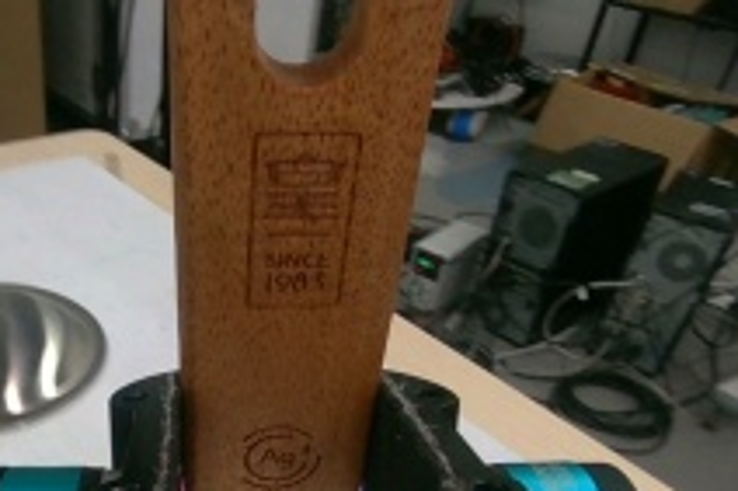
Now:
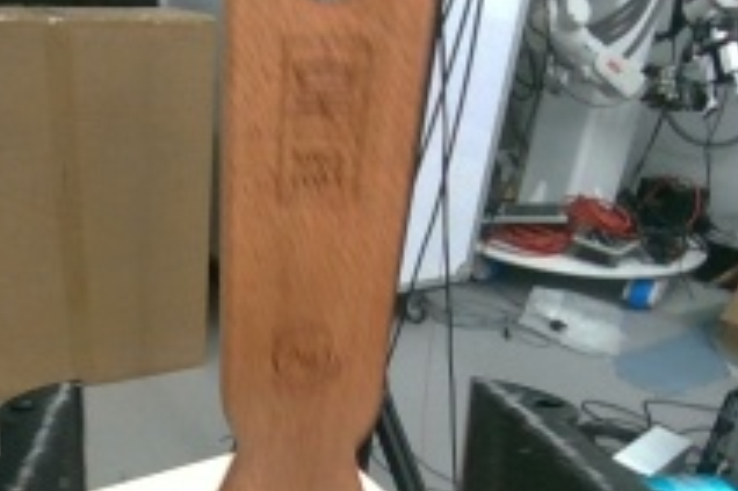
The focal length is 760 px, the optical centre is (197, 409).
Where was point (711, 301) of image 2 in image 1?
[526, 132]
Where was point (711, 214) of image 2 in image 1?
[527, 51]
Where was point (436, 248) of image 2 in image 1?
hidden
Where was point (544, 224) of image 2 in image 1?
hidden
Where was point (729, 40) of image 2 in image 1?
out of view
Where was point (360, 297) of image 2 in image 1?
moved
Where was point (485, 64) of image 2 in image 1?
out of view
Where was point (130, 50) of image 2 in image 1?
out of view
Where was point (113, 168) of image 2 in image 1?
out of view
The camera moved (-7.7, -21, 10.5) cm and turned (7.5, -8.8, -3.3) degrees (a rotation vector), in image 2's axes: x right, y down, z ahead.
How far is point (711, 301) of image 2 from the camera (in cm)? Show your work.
Match in image 1: (526, 132)
Lens distortion: small
With the camera's turn undone = (526, 132) rotated by (-7.5, 8.8, 3.3) degrees = (673, 246)
Shift in y = 246 - 301 = -55 px
Pixels from centre = 246 - 409 = -163 px
Depth = (focal length * move down - pixels from centre * move ahead) / shift = (760 * (-21) - (-163) * 10.5) / (-55) = (-15960 - (-1711.5)) / (-55) = -14248.5 / (-55) = 259.1 cm
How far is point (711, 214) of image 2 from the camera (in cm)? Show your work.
Match in image 1: (527, 51)
Lens distortion: small
With the camera's turn undone = (527, 51) rotated by (-7.5, 8.8, 3.3) degrees = (673, 165)
Shift in y = 165 - 214 = -49 px
Pixels from centre = 165 - 409 = -244 px
Depth = (focal length * move down - pixels from centre * move ahead) / shift = (760 * (-21) - (-244) * 10.5) / (-49) = (-15960 - (-2562)) / (-49) = -13398 / (-49) = 273.4 cm
